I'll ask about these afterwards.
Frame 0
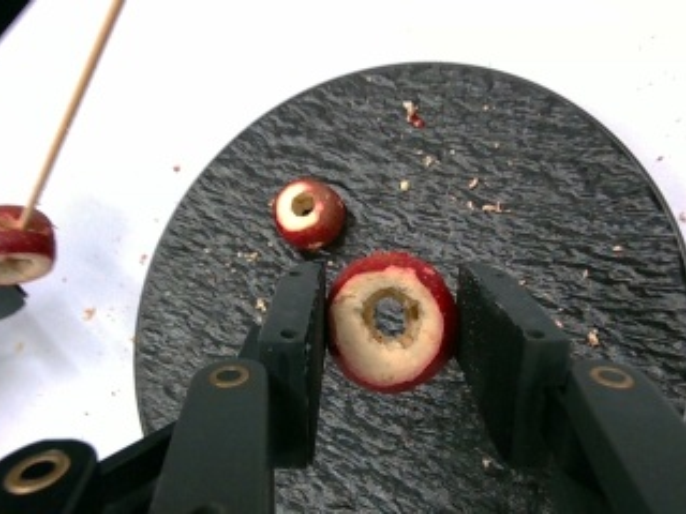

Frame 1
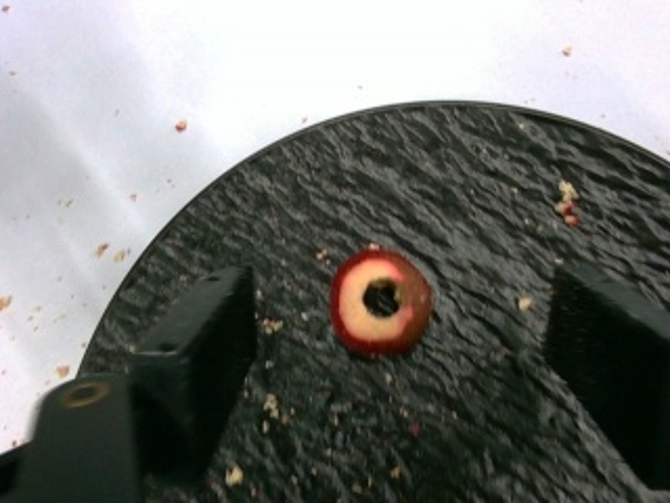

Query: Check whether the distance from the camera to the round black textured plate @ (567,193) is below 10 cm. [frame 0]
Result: No.
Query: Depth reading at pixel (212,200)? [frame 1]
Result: Approx. 14.1 cm.
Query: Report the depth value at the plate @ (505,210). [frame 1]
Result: Approx. 13.2 cm.
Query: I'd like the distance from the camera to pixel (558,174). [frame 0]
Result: Approx. 16.7 cm.
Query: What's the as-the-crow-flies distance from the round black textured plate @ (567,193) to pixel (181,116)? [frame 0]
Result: Approx. 21.6 cm.
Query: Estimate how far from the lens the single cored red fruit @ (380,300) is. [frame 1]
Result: Approx. 12.2 cm.
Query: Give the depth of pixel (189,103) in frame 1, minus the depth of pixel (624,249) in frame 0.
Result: 2.9 cm.
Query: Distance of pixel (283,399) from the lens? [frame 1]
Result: Approx. 13.6 cm.
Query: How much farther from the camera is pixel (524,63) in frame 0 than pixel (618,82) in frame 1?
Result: 5.5 cm.
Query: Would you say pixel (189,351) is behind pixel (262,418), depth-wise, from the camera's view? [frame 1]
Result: No.
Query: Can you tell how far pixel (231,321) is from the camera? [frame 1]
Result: Approx. 8.3 cm.
